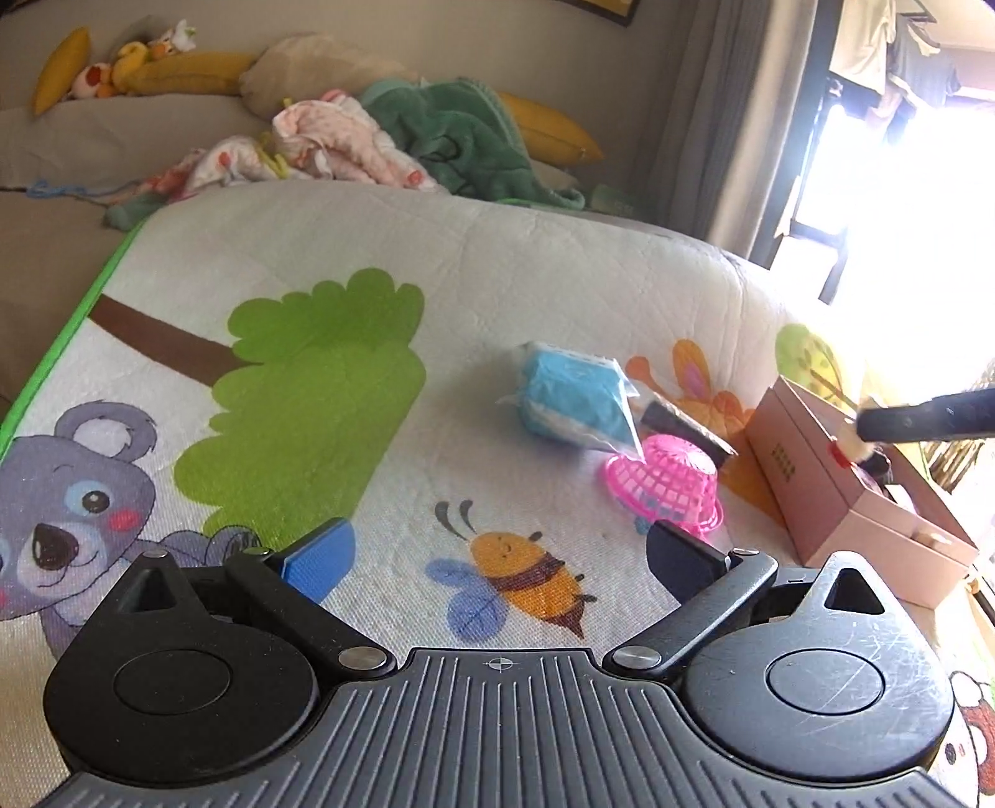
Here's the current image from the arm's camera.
The true width of the blue wipes pack is 67 mm.
The nearer to the camera, of the box and the pink plastic basket, is the pink plastic basket.
Relative to the camera, the cartoon play mat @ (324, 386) sits at a depth of 259 mm.
